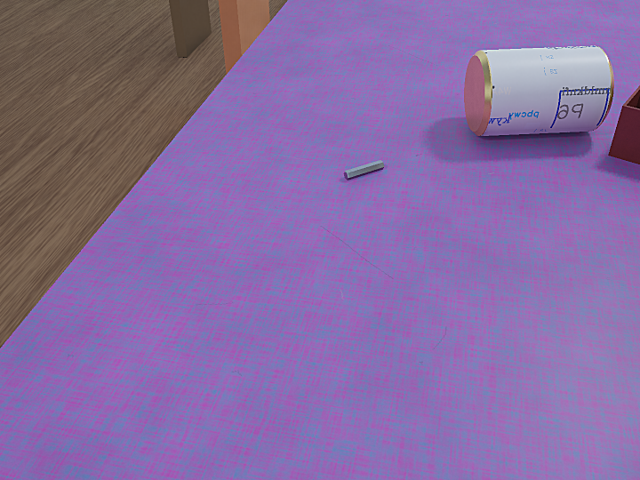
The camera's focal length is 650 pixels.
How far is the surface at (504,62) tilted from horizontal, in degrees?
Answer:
About 23°.
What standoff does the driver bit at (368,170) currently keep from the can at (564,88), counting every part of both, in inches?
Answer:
About 3.7 in.
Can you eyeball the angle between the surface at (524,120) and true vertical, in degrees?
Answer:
About 15°.
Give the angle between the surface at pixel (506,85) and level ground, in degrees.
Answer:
About 56°.
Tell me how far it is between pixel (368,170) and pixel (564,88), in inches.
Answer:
About 7.0 in.
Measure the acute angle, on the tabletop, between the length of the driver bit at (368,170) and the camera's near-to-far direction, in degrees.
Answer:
About 62°.
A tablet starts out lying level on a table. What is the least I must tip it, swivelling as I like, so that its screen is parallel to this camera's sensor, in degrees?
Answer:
About 53°.
